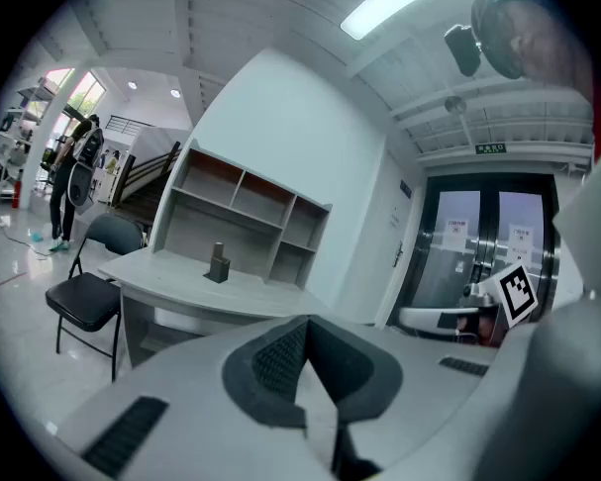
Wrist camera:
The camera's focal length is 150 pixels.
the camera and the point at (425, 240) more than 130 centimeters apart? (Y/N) Y.
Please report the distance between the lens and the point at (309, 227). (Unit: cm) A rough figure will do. Roughly 103 centimeters.
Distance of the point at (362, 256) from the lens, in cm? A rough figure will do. Roughly 134 centimeters.
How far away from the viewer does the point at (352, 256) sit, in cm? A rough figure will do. Roughly 125 centimeters.
